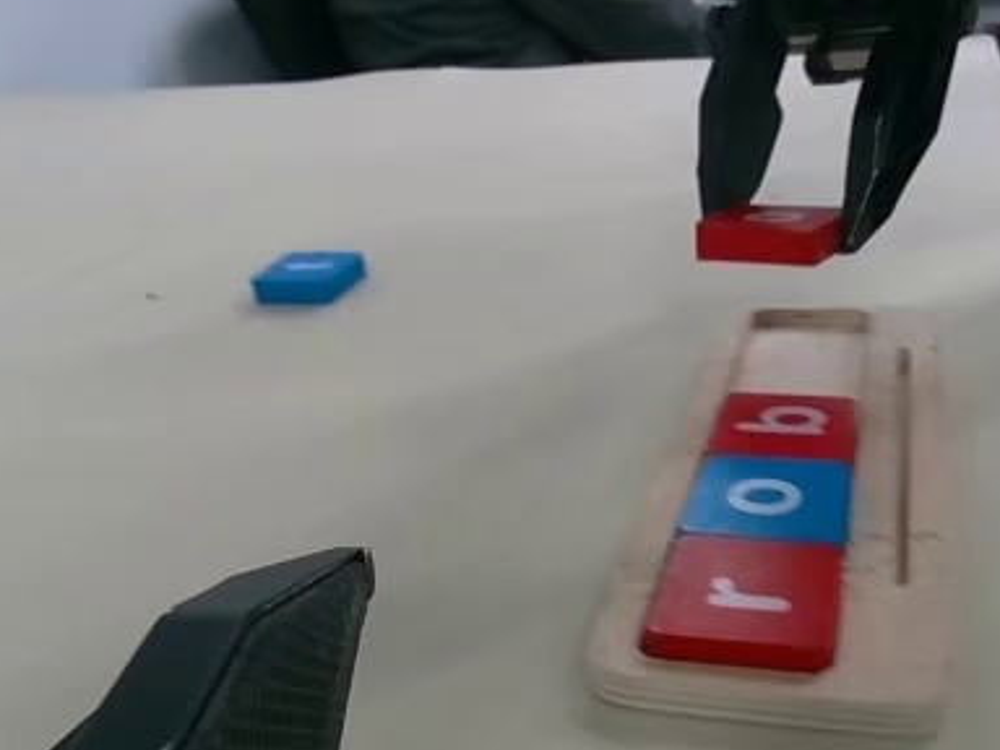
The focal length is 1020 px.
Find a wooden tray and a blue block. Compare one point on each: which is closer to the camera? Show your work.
Wooden tray: at (886, 683), depth ≈ 15.5 cm
Blue block: at (746, 496), depth ≈ 19.6 cm
Depths: 15.5 < 19.6
Answer: wooden tray
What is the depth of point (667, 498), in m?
0.203
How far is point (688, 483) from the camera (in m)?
0.207
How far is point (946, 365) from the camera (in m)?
0.257
